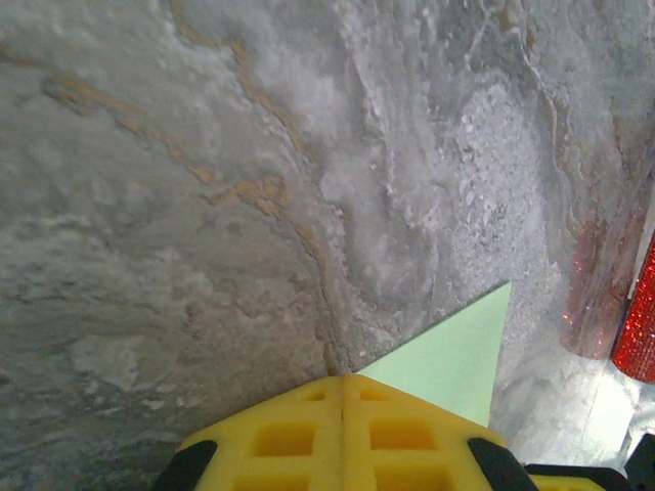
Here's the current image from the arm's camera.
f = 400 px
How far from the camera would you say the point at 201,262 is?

Approximately 6.3 cm.

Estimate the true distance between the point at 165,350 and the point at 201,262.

Best guess: 1.5 cm.

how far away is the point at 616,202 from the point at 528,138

They're about 12.4 cm apart.

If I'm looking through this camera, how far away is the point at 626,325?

It's about 29.3 cm away.

